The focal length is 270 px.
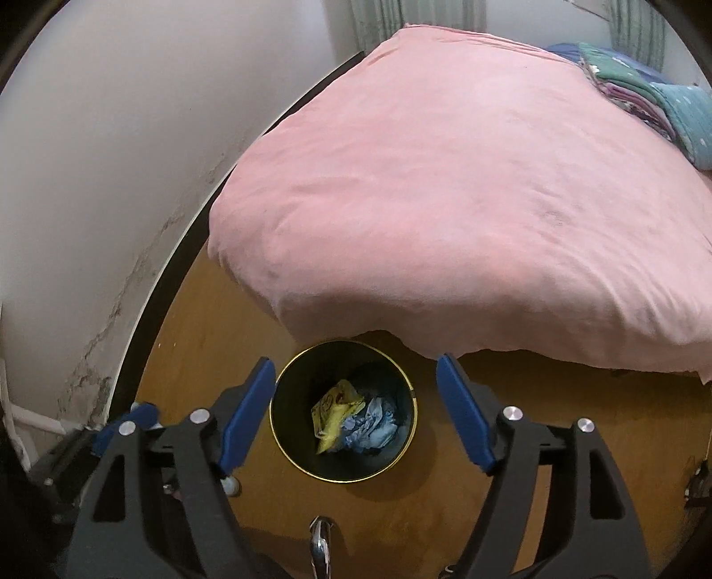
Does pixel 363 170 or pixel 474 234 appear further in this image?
pixel 363 170

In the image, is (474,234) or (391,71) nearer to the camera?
(474,234)

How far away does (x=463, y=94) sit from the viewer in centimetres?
52.5

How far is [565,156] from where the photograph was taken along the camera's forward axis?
39.2 centimetres

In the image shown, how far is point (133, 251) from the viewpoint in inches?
27.45

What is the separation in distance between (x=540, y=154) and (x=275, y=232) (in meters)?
0.515

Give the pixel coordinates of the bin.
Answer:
(412, 428)

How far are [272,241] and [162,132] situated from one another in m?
0.810

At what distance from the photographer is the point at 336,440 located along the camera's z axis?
539 mm

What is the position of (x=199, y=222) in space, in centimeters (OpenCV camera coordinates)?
(-64.6, -28.7, 95.7)

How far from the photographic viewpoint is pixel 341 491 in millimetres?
542

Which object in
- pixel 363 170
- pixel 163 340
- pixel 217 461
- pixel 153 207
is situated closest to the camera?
pixel 217 461

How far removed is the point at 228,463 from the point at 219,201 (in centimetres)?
46.8

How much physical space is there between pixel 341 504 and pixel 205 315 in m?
0.724

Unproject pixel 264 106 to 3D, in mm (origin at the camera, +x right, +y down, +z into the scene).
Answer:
(-473, -950, 1096)

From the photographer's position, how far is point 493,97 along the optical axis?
0.517 metres

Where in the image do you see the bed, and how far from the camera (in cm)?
(467, 201), 34.3 cm

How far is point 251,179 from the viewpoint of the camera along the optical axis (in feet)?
1.399

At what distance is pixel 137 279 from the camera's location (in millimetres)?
737
